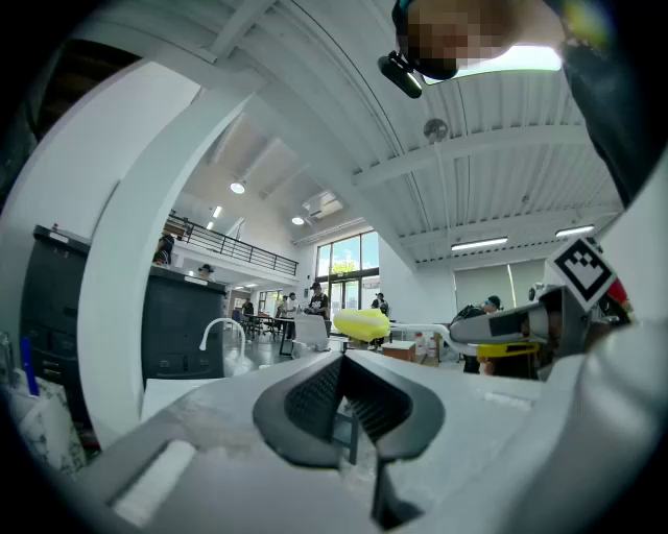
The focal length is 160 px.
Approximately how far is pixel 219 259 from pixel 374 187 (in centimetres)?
545.7

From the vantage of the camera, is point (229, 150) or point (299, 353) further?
point (229, 150)

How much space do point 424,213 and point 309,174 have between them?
418.0cm

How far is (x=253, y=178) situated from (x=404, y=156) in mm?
5614

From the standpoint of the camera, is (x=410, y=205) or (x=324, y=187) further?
(x=324, y=187)

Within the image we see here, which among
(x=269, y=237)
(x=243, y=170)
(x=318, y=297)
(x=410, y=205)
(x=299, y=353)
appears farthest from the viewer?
(x=269, y=237)

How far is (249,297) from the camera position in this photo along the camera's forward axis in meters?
5.694

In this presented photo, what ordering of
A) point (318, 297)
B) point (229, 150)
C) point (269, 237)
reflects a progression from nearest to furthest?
point (318, 297), point (229, 150), point (269, 237)

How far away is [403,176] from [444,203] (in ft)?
2.961

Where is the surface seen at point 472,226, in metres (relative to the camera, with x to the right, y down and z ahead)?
(2.524, -0.879, 2.409)

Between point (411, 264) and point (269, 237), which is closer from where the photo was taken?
point (411, 264)

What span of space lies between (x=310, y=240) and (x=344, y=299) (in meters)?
3.135

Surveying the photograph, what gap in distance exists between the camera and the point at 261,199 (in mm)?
5843

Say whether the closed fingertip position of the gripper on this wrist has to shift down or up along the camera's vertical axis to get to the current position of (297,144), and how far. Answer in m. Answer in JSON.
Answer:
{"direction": "up", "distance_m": 1.208}

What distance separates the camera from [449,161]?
137.3 cm

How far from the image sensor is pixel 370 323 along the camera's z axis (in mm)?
219

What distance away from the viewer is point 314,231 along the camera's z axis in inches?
268.22

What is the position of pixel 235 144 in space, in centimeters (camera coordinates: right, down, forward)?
(-327.3, -406.6, 361.2)

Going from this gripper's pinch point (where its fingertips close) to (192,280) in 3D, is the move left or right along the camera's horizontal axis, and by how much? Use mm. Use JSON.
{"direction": "left", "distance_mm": 759}

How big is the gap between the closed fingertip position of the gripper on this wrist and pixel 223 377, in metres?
1.171

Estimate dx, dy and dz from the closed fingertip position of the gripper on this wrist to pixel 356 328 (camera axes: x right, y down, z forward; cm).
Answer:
(1.8, 2.9, 11.8)

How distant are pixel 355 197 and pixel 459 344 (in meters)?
1.993

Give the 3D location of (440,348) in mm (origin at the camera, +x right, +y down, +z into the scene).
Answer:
(2588, 1938, 3383)

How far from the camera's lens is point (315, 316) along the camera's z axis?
2.075 m

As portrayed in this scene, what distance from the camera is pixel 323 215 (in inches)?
253.53

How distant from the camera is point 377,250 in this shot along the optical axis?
564.3 cm

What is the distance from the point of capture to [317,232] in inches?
262.14
